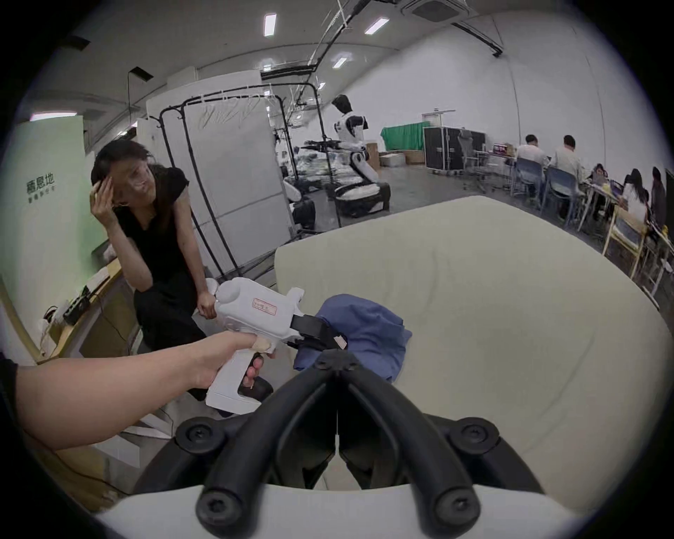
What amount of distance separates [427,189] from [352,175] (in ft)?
4.724

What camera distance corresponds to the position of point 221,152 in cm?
122.2

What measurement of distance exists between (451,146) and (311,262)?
5.319m

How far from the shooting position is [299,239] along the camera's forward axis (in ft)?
6.983

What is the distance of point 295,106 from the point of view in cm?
729.4

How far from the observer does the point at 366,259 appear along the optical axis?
711mm

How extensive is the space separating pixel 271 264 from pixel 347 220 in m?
1.219

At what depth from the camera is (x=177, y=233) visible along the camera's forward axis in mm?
609

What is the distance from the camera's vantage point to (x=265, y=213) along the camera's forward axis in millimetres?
1688

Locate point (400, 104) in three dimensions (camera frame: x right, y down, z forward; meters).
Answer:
(2.707, -7.025, 6.260)

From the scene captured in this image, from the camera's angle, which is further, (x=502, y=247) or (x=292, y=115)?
(x=292, y=115)

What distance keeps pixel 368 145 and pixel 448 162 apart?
2.985 m

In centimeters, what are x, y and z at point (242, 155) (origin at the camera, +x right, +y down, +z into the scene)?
(-76.7, -93.6, 134.7)

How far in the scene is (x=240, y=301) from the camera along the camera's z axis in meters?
0.274

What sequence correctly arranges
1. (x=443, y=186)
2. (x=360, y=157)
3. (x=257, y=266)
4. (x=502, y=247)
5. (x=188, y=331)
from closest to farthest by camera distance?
(x=188, y=331) < (x=502, y=247) < (x=257, y=266) < (x=360, y=157) < (x=443, y=186)

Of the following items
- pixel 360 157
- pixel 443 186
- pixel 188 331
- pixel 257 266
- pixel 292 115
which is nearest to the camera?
pixel 188 331

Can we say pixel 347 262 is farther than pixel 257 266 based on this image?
No

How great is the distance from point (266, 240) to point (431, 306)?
1.630 m

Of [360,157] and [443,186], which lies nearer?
[360,157]

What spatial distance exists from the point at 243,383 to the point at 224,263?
1640mm

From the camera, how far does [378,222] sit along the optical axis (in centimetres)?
97.8

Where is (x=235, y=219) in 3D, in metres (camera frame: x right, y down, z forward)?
(-0.866, -0.431, 1.544)

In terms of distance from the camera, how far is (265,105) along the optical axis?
1.247m
